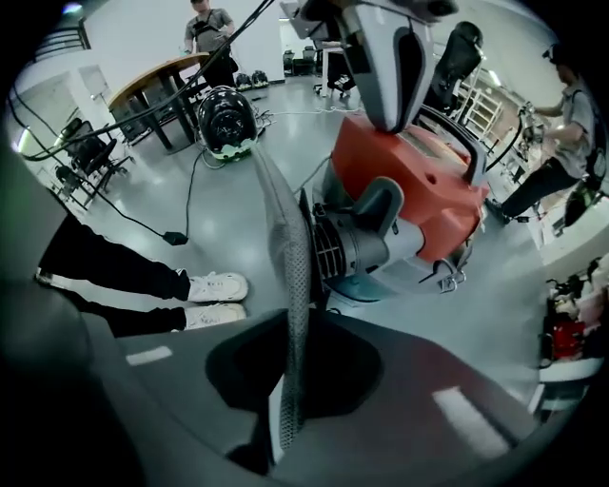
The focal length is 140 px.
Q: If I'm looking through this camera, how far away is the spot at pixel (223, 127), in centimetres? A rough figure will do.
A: about 54 centimetres
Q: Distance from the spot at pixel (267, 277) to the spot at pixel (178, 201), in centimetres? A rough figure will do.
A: about 70 centimetres
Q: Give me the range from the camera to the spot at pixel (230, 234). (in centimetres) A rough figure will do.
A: about 56 centimetres
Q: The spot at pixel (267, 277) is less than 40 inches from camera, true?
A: yes
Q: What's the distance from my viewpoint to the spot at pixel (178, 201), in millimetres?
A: about 654 millimetres
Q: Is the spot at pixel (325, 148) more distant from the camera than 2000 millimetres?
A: no
